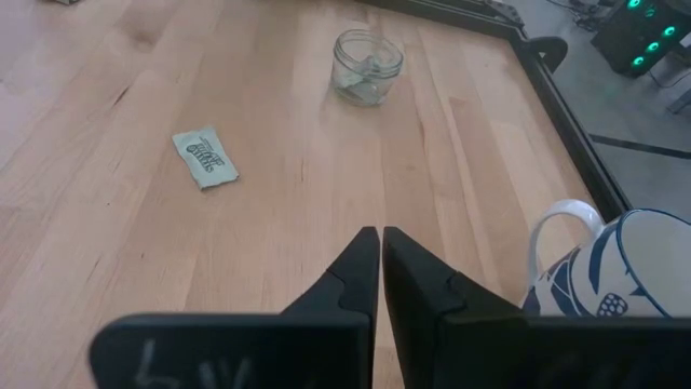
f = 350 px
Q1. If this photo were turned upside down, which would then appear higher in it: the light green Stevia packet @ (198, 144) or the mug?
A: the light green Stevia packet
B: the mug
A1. B

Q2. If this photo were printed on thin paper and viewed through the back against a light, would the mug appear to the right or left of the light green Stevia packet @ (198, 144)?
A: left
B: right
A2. A

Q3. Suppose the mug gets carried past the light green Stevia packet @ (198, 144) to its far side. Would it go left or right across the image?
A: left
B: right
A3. A

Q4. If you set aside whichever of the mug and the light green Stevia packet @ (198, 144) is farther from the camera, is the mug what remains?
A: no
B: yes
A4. B

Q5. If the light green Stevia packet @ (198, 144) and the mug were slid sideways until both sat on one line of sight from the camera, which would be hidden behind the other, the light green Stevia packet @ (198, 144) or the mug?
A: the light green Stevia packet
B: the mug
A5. A

